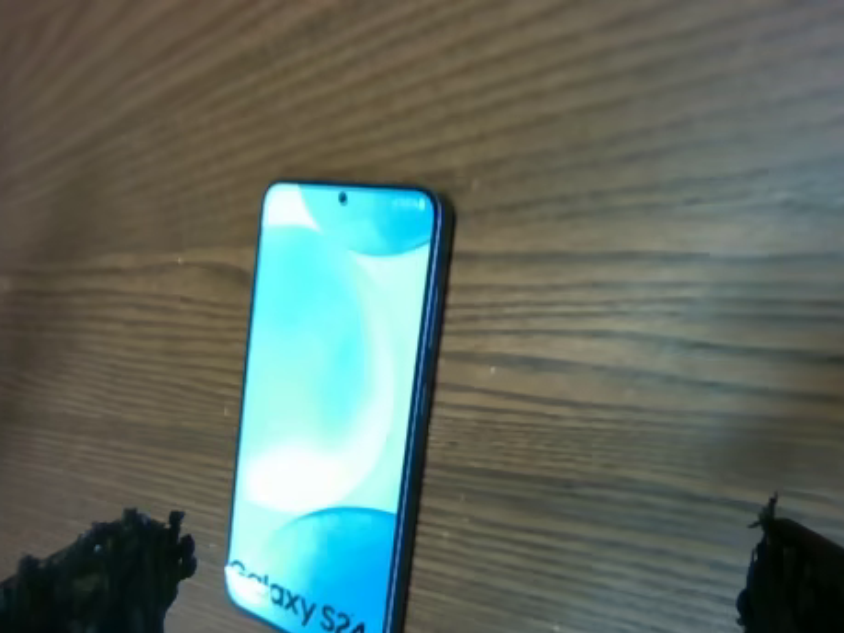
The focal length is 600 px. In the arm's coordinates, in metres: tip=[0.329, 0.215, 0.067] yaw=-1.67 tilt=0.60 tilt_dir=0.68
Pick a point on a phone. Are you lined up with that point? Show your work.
Phone: at (353, 238)
Where the gripper would land if it went straight down: (593, 451)
Offset right in the picture ≈ -0.075 m
Offset up in the picture ≈ 0.062 m
Picture right, in the arm's axes = (cos(yaw), sin(yaw)) = (cos(-1.67), sin(-1.67)) = (-0.099, -0.995)
Picture up, in the arm's axes = (-sin(yaw), cos(yaw)) = (0.995, -0.099)
Move = offset right · picture right + offset up · picture up = -0.075 · (-0.099, -0.995) + 0.062 · (0.995, -0.099) = (0.069, 0.068) m
Target = tip + move = (0.329, 0.215) + (0.069, 0.068) = (0.398, 0.283) m
Distance to move = √(0.069² + 0.068²) = 0.097 m
Lined up (within 0.02 m)? 0.097 ≥ 0.02, so no
